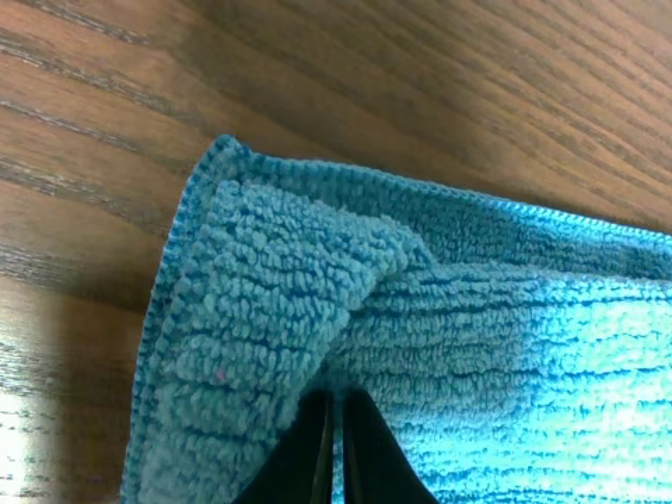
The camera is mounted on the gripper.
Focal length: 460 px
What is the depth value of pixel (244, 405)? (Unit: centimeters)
8.4 centimeters
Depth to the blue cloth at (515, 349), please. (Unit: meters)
0.109 meters
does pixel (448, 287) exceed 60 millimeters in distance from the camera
Yes
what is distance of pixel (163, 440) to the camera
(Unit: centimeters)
8.4 centimeters
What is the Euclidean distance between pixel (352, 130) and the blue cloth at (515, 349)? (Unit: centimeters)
6.5 centimeters
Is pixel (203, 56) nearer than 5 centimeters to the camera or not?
No
